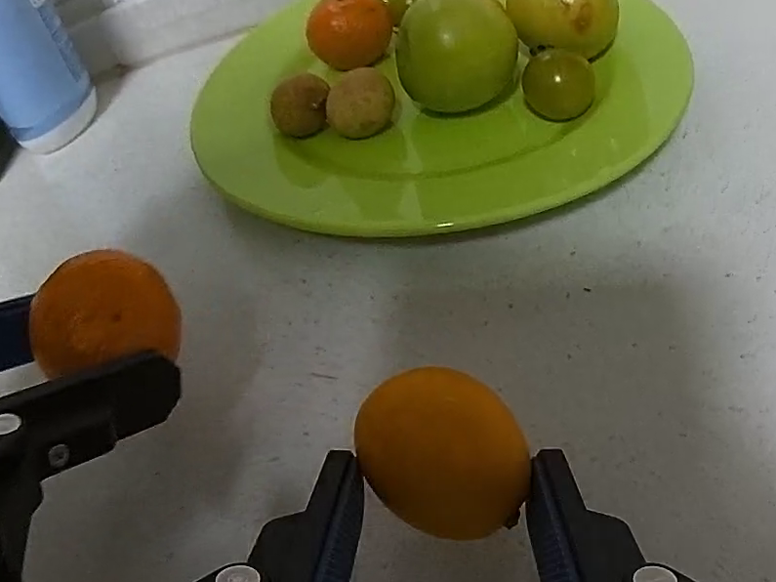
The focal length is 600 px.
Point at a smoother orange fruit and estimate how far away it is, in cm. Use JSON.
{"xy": [443, 450], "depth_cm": 10.6}
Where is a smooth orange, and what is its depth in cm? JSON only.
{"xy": [350, 22], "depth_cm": 25.1}
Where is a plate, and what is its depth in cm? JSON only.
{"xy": [432, 172], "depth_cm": 21.7}
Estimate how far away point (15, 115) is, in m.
0.266
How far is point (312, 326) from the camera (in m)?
0.191
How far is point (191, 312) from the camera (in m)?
0.203
